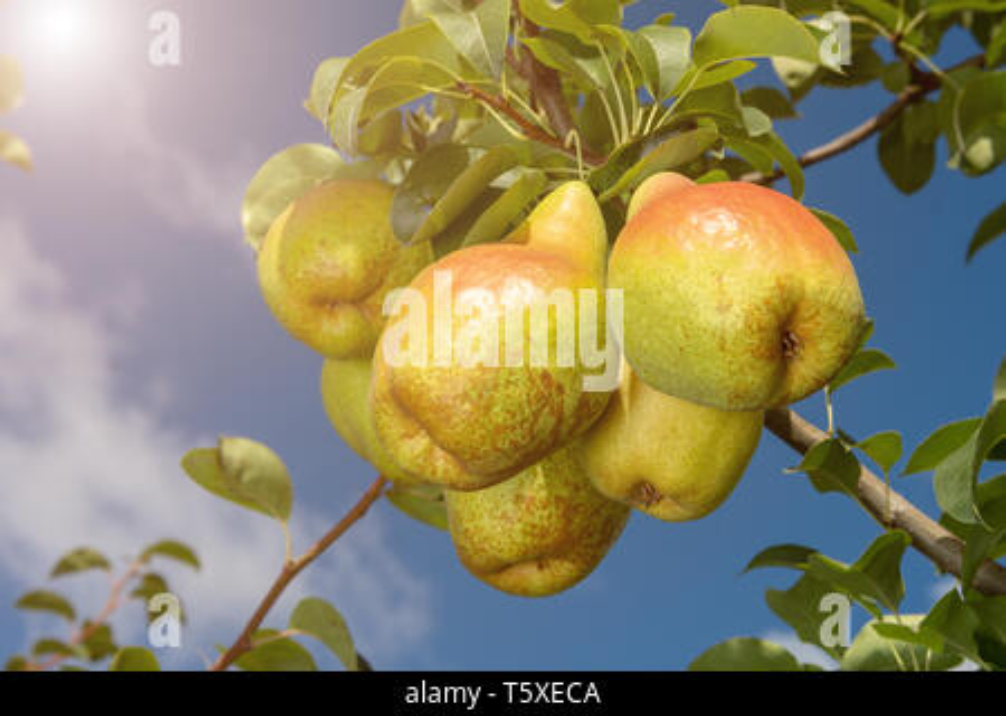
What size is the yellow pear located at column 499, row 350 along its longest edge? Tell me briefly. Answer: The longest measurement of the yellow pear located at column 499, row 350 is around 9.5 centimeters.
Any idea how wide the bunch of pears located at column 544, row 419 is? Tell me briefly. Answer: The true width of the bunch of pears located at column 544, row 419 is 16.0 centimeters.
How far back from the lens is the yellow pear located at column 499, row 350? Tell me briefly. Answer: The yellow pear located at column 499, row 350 lies at roughly 38.7 centimeters from the camera.
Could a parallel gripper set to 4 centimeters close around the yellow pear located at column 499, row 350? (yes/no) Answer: No
